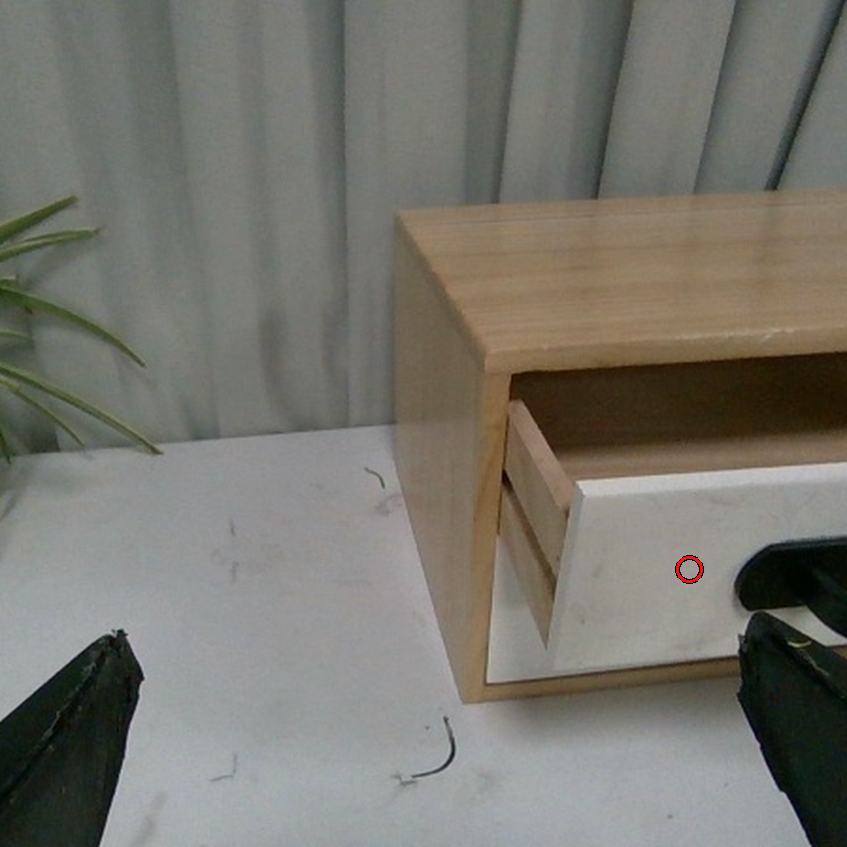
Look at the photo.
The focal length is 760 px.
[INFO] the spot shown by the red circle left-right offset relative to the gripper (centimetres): right by 10.6
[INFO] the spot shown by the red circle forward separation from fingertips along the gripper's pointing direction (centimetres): 12.3
